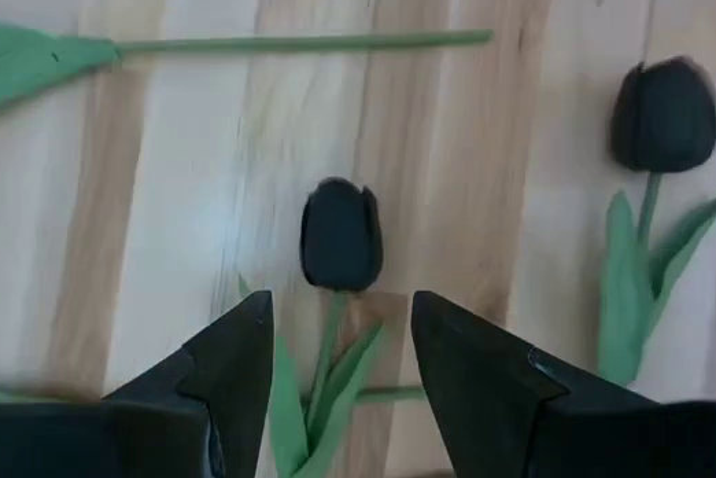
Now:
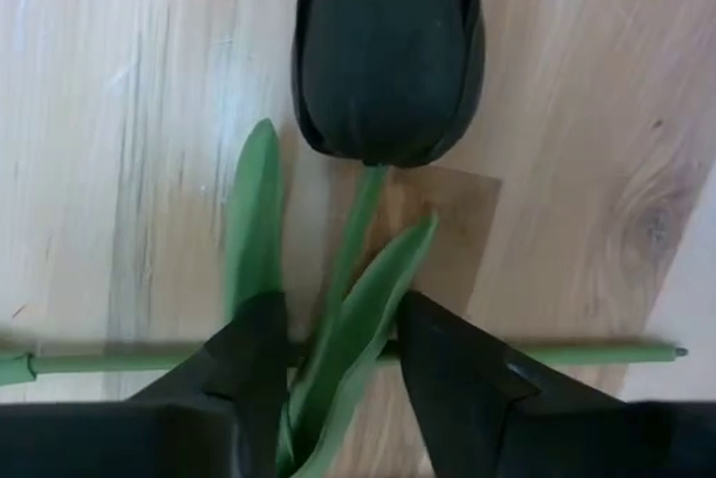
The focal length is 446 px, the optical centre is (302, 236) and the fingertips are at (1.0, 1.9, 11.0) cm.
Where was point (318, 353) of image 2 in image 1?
[316, 399]
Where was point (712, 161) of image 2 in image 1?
[511, 281]
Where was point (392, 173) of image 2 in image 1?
[352, 298]
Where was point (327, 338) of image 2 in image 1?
[320, 388]
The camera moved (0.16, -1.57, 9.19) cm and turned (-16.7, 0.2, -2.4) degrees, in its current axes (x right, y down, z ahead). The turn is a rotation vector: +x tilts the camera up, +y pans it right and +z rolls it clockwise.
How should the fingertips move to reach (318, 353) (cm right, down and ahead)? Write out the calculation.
Same point in image 1: (316, 399)
Lens distortion: small
Without the rotation = (316, 399) rotated by (16.7, -0.2, 2.4) degrees = (310, 263)
Disparity in y = 263 − 353 = -90 px
Pixels from centre = 263 − 236 = 27 px
Depth = (focal length × move down − pixels from centre × move ahead) ÷ disparity = (446 × (-1.57) − 27 × 9.19) ÷ (-90) = (-700.22 − 248.13) ÷ (-90) = -948.35 ÷ (-90) = 10.5 cm
Right of the camera = (x − centre x) × depth ÷ focal length = (318 − 302) × 10.5 ÷ 446 = 0.4 cm
Down from the camera = (y − centre y) × depth ÷ focal length = (353 − 236) × 10.5 ÷ 446 = 2.8 cm
From the fingertips = (right, down, depth) − fingertips = (0.4, 2.8, 10.5) − (1.0, 1.9, 11.0) = (-0.6, 0.9, -0.5) cm
If I closed now, would that point be between the fingertips? yes
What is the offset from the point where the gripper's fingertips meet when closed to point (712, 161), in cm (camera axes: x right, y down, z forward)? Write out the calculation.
Same point in image 1: (511, 281)
Lens distortion: small
Without the rotation = (511, 281) rotated by (16.7, -0.2, 2.4) degrees = (512, 159)
Disparity in x = 512 − 712 = -200 px
Pixels from centre = 512 − 302 = 210 px
Depth = (focal length × move right − pixels from centre × move ahead) ÷ disparity = (446 × 0.16 − 210 × 9.19) ÷ (-200) = (71.36 − 1929.9) ÷ (-200) = -1858.54 ÷ (-200) = 9.3 cm
Right of the camera ≈ 8.7 cm
Down from the camera ≈ -1.6 cm
From the fingertips = (right, down, depth) − fingertips = (8.7, -1.6, 9.3) − (1.0, 1.9, 11.0) = (7.7, -3.5, -1.7) cm
If I closed now, would that point be between the fingertips? no
